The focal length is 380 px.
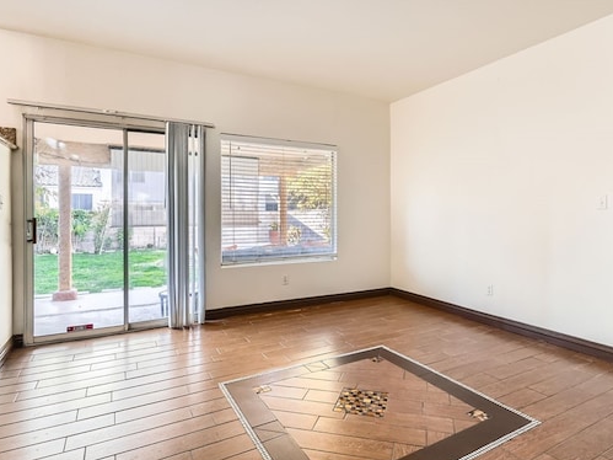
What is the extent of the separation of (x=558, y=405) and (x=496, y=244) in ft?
6.60

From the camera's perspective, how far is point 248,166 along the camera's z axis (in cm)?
477

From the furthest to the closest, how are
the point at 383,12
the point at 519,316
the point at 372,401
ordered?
the point at 519,316 → the point at 383,12 → the point at 372,401

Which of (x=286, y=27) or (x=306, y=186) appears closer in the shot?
(x=286, y=27)

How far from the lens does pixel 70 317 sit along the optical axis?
4.10 meters

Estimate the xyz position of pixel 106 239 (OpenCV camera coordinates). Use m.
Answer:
(-2.07, 0.09, 4.17)

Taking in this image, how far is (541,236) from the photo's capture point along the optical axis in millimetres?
3579

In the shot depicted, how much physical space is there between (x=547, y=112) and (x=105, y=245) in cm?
468

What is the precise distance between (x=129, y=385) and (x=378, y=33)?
3.58 m

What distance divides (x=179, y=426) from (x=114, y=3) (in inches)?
124

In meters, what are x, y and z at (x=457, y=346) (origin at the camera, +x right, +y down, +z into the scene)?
(1.43, 1.09, 3.49)

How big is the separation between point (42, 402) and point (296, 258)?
9.87 ft

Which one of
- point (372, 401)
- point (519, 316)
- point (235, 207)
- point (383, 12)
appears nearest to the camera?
point (372, 401)

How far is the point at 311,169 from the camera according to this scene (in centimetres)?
518

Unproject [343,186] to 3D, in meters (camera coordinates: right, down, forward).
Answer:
(0.54, -0.62, 5.34)

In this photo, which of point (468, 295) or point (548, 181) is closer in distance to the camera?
point (548, 181)

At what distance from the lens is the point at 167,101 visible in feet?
14.1

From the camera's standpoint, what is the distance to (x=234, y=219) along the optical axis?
4719mm

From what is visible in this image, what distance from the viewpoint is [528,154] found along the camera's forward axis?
12.1 ft

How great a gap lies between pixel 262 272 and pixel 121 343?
5.53 feet

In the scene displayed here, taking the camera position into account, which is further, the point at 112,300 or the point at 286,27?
the point at 112,300

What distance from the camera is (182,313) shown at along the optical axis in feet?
14.3

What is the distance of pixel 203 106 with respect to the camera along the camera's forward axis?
4.45 metres
